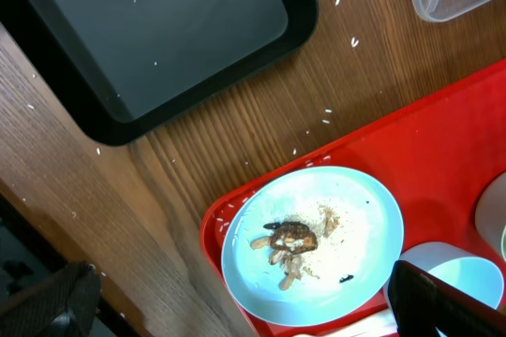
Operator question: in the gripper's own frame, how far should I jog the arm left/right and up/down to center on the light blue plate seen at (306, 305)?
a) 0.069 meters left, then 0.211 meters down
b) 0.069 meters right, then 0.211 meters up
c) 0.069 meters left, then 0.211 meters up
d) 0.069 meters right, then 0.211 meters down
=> d
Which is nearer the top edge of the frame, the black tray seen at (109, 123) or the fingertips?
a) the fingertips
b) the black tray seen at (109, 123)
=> b
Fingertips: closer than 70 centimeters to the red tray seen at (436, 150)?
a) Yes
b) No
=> a
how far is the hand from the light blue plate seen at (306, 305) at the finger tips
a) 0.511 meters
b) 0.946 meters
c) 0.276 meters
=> c
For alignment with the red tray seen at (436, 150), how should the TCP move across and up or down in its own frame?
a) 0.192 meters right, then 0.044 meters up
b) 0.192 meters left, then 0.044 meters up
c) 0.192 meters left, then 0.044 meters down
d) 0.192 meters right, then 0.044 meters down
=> d
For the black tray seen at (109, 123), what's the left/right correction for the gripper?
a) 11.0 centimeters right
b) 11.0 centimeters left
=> b
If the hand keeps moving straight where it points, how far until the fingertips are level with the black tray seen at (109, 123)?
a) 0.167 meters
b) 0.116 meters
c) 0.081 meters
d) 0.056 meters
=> a
